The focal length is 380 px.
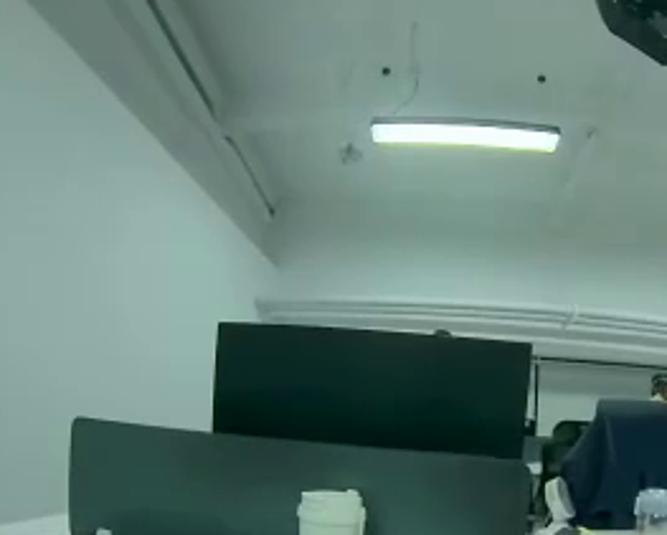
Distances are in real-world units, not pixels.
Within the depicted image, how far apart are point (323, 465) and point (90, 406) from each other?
159.0 centimetres

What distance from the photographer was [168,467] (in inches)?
21.29

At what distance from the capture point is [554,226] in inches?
131.31

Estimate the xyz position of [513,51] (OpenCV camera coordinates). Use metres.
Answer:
(1.113, -1.495, 2.378)

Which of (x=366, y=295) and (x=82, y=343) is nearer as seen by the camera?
(x=82, y=343)

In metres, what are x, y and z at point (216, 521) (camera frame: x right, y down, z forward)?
(-0.193, 0.372, 0.489)

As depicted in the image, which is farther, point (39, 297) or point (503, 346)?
point (39, 297)

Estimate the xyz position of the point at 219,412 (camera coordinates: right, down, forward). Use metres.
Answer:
(-0.230, 0.271, 0.701)

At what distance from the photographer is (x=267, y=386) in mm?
699

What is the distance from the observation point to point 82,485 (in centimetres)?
56.8

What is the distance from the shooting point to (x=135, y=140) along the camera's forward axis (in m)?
2.202

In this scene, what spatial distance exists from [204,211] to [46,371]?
1694 mm

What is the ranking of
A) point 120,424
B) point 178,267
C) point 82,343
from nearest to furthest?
point 120,424 → point 82,343 → point 178,267

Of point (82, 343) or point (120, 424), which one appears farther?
point (82, 343)

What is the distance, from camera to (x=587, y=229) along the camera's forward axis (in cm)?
323.9

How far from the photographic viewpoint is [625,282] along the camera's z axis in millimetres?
2927

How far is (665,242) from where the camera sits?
9.791 feet

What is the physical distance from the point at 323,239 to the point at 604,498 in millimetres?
3361

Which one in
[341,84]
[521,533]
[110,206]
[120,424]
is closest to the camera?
[521,533]

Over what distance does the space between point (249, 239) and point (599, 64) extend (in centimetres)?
305.8

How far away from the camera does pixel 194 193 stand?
2.785m

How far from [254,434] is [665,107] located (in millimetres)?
3323

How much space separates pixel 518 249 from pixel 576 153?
3.196 feet
